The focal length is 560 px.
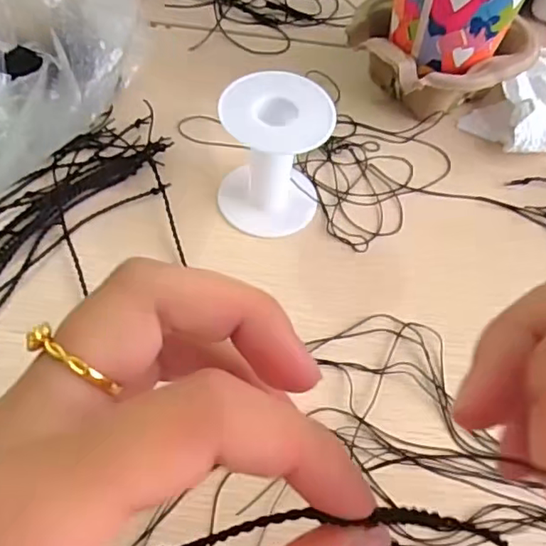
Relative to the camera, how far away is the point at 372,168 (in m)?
0.355

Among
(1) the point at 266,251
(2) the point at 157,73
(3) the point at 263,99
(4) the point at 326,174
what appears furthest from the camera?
(2) the point at 157,73

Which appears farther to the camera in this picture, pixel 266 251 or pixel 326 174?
pixel 326 174

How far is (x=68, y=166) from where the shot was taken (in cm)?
33.2

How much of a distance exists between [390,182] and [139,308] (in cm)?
25.9

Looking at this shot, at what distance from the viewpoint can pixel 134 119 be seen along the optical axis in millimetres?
363

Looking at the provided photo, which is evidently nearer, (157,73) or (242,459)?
(242,459)

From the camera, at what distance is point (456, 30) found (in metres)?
0.333

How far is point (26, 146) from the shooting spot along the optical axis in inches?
11.66

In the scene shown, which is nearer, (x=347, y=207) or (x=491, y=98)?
(x=347, y=207)

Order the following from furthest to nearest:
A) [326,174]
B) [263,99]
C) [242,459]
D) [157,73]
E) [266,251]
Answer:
[157,73] → [326,174] → [266,251] → [263,99] → [242,459]

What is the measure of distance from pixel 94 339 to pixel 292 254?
203 millimetres

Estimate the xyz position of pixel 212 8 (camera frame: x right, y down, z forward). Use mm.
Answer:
(-47, -205, 437)

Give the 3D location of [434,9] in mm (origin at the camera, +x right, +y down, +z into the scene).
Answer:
(94, -154, 329)

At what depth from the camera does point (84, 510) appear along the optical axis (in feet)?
0.322

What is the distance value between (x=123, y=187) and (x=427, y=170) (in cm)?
18.9

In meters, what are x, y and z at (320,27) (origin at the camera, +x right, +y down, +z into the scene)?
(0.037, -0.191, 0.438)

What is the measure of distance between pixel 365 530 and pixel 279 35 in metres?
0.388

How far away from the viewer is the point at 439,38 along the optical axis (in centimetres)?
34.1

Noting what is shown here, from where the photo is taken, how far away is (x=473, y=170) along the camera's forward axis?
36.0 centimetres

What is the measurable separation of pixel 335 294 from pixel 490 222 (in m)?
0.109

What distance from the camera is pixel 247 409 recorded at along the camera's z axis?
107 mm
